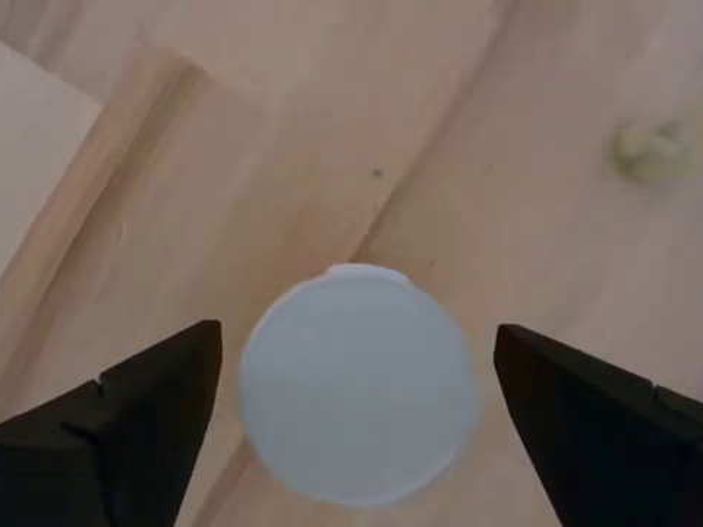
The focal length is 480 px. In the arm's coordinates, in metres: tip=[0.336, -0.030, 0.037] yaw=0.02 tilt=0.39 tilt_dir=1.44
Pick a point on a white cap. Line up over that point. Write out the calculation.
White cap: at (358, 382)
Spot straight below the gripper: (368, 350)
Error right in the picture ~ -0.005 m
Error up in the picture ~ -0.004 m
Picture right, in the arm's axes = (cos(yaw), sin(yaw)) = (cos(0.02), sin(0.02)) = (1.000, 0.020)
Picture up, in the arm's axes = (-sin(yaw), cos(yaw)) = (-0.020, 1.000)
Move = error right * picture right + error up * picture up = -0.005 * (1.000, 0.020) + (-0.004) * (-0.020, 1.000) = (-0.005, -0.004) m
Goal = tip + move = (0.336, -0.030) + (-0.005, -0.004) = (0.331, -0.034) m
Length of the move = sqrt((-0.005)**2 + (-0.004)**2) = 0.006 m
Lined up already (within 0.02 m)? 0.006 < 0.02, so yes
